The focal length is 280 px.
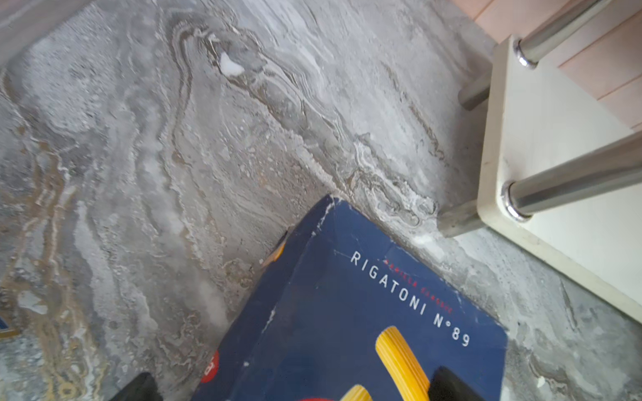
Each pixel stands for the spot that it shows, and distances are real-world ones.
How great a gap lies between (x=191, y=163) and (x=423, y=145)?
0.742 ft

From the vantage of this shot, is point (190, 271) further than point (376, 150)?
No

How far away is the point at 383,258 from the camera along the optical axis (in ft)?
0.51

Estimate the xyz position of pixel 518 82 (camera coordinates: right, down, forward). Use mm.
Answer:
(174, -97, 280)

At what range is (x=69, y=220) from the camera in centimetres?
15.2

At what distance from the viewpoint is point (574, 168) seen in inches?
7.41

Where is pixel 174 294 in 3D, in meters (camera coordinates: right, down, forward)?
(-0.092, 0.055, 0.163)

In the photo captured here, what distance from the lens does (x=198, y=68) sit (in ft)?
0.73

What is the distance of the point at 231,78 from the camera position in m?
0.23

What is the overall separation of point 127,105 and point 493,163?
0.28 metres

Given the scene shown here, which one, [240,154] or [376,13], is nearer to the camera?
[240,154]

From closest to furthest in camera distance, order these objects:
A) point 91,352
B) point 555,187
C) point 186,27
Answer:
point 91,352, point 555,187, point 186,27

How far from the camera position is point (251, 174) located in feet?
0.69

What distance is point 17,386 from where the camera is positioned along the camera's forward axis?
0.389 ft

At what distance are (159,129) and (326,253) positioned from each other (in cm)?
14.8

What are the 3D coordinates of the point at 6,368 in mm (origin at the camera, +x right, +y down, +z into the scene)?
(-160, 80, 119)

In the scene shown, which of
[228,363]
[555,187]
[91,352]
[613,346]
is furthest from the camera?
[613,346]

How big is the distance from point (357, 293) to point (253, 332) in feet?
0.18

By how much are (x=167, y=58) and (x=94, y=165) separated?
0.318 ft

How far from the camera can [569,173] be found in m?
0.19

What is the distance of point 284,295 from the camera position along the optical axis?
0.12 metres

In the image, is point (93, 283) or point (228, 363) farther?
point (93, 283)

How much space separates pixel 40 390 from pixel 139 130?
15.3cm
